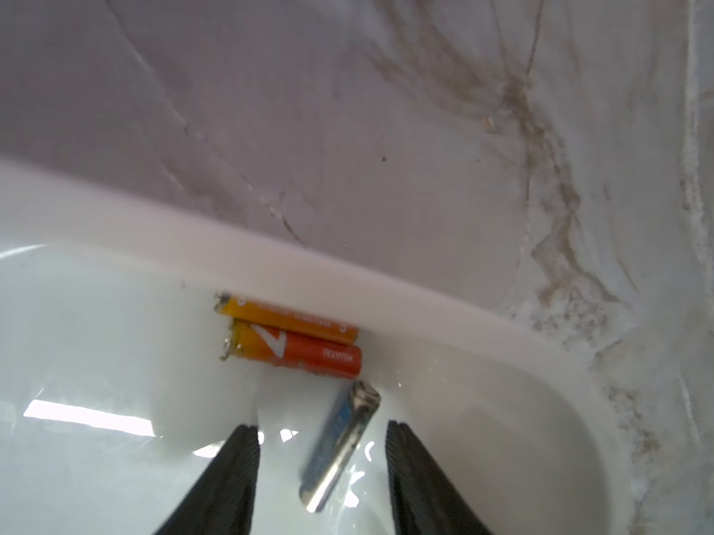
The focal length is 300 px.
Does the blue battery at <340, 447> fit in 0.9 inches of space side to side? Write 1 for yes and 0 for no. 1
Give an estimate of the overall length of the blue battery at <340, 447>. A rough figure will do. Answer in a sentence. I'd put the blue battery at <340, 447> at 2 inches.
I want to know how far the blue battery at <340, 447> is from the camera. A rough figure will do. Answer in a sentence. Its depth is about 4 inches.
